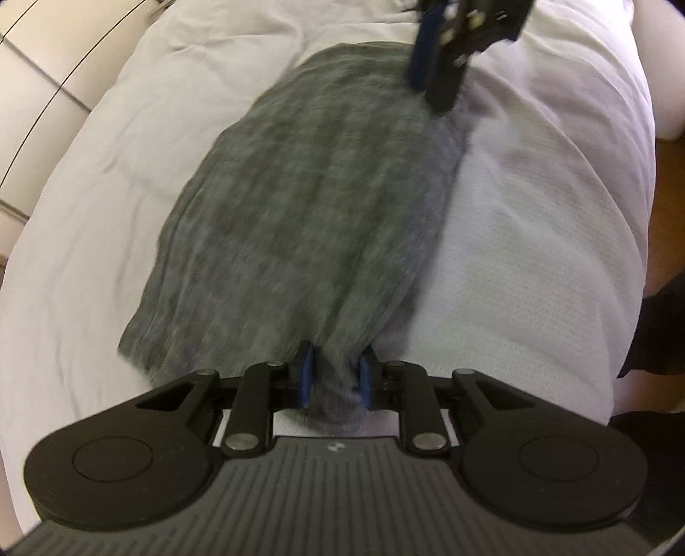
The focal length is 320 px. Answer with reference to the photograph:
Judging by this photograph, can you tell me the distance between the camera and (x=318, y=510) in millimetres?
40

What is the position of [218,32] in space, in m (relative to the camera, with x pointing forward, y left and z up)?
(0.429, 0.229, 0.453)

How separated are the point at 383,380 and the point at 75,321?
0.411 meters

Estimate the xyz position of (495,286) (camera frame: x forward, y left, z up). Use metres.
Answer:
(0.131, -0.070, -0.006)

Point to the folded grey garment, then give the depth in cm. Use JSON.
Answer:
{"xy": [308, 205], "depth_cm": 16.4}

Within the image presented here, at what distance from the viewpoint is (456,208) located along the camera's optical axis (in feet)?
0.486

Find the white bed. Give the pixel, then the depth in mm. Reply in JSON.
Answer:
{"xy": [535, 257], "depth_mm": 128}

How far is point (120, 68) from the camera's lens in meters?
1.263

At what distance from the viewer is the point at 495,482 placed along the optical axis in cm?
4.2

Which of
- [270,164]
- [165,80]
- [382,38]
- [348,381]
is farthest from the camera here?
[165,80]

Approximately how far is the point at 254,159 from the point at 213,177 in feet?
0.127

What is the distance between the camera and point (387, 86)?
0.574ft

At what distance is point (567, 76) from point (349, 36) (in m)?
0.231

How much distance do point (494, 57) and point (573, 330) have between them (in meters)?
0.207

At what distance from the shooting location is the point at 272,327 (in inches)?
5.98

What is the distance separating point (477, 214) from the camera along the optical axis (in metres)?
0.144

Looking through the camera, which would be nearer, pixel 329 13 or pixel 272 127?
pixel 272 127

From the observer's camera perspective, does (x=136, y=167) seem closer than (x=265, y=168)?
No

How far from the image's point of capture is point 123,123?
0.487 meters
